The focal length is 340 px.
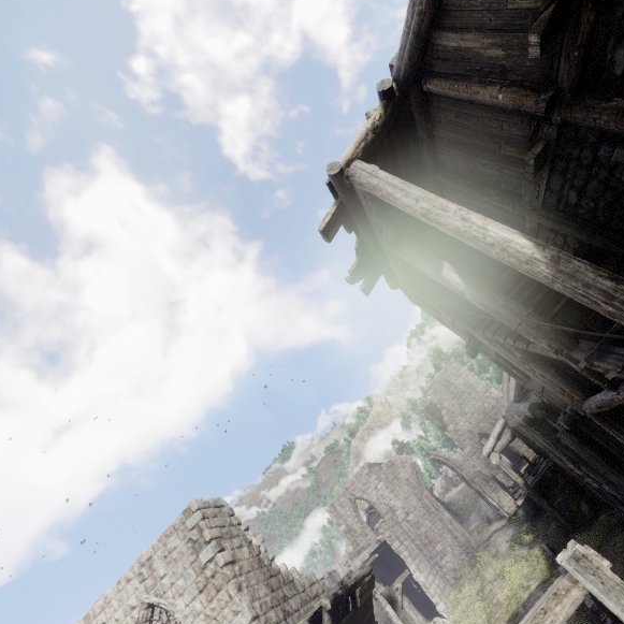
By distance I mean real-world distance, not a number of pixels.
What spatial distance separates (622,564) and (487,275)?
38.8 ft

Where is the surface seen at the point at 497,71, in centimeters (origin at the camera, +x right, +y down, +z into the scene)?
(277, -359, 516)

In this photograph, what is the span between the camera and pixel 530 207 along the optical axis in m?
6.93

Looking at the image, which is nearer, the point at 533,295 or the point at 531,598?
the point at 533,295

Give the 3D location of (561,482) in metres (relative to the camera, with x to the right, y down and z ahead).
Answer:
(16.63, 11.35, 23.38)

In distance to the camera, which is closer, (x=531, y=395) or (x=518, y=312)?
(x=518, y=312)

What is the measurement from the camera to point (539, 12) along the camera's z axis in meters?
3.67

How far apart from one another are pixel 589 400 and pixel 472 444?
27.0 meters

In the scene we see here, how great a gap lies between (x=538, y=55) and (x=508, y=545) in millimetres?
28525

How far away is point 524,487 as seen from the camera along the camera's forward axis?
741 inches

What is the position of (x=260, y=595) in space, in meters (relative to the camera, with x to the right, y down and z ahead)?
(-1.66, 9.17, 11.15)

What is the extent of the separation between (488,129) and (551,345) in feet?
12.9

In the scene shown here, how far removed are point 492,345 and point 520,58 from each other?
585 centimetres

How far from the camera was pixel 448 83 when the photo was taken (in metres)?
5.85

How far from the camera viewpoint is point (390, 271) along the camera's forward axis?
9749 mm

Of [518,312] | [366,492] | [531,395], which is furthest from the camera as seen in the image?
[366,492]

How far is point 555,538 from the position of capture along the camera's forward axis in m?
18.5

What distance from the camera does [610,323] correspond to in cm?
761

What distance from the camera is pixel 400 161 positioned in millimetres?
7992

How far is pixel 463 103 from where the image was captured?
20.0ft

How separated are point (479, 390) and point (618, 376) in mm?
29545

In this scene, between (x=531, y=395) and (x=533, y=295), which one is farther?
(x=531, y=395)

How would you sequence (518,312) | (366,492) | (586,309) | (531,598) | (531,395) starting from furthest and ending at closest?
(366,492) > (531,598) > (531,395) > (586,309) > (518,312)
